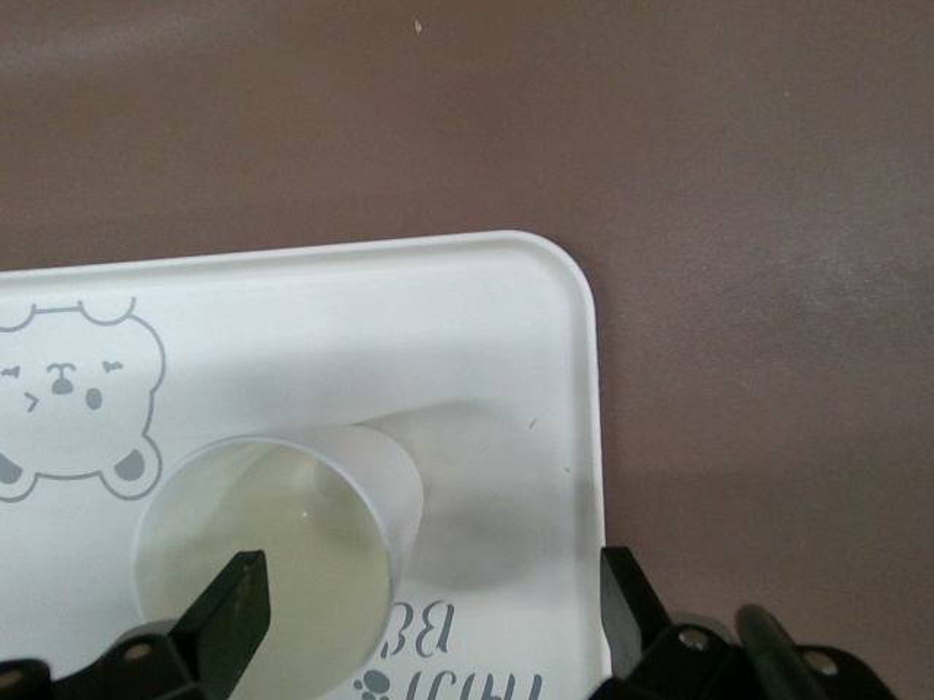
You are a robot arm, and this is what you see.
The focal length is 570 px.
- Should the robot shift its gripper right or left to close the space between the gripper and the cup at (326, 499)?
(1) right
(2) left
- 2
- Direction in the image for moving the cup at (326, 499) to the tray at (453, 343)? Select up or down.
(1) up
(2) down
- 1
